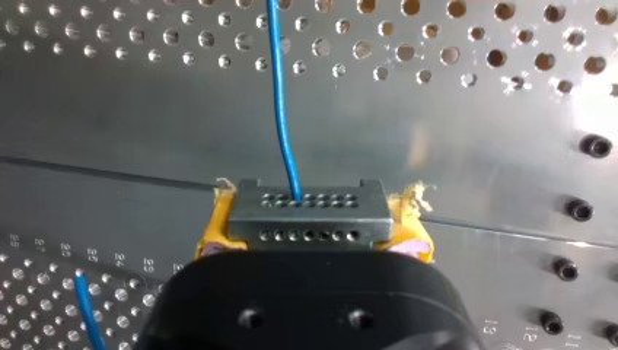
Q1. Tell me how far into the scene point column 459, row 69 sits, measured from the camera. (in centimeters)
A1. 20.1 cm

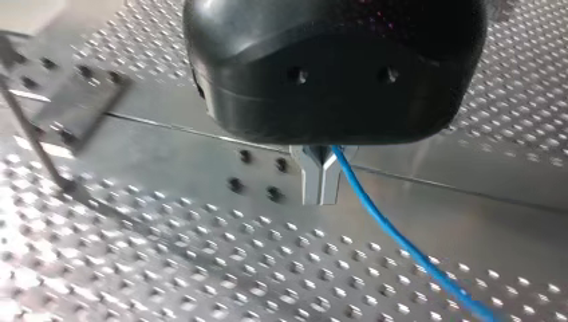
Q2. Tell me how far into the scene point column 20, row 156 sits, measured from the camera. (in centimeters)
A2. 31.9 cm

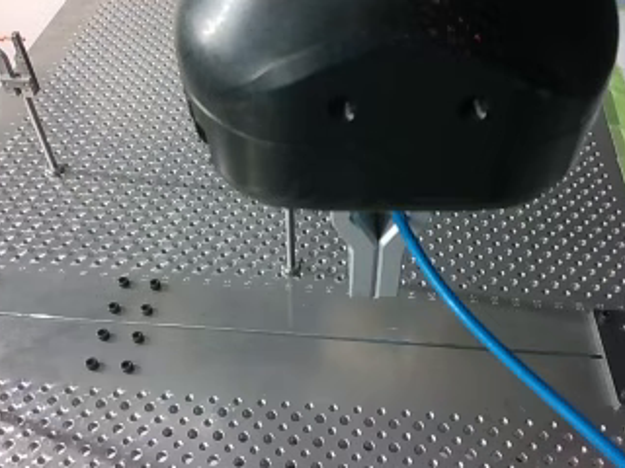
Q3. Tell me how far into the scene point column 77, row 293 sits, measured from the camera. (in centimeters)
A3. 57.0 cm

